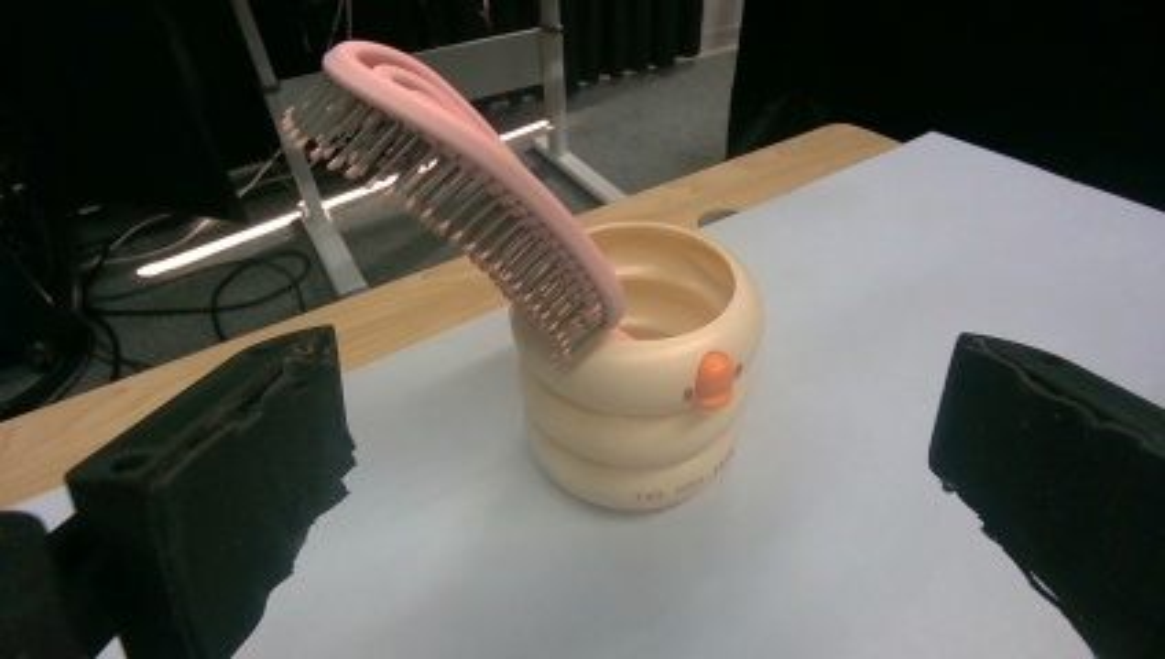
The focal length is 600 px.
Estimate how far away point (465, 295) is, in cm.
42.5
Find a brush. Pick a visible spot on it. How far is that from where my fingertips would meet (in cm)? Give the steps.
Where the fingertips would meet: at (633, 369), depth ≈ 11.4 cm
Brush: at (383, 122), depth ≈ 13.8 cm
Ahead = object depth − fingertip depth = 13.8 − 11.4 = 2.4 cm
Right of the fingertips ≈ -5.6 cm
Down from the fingertips ≈ -5.6 cm
Straight-line distance = √(ahead² + right² + down²) = √(2.4² + (-5.6)² + (-5.6)²) = 8.3 cm
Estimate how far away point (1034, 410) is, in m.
0.068
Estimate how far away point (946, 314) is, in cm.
36.6
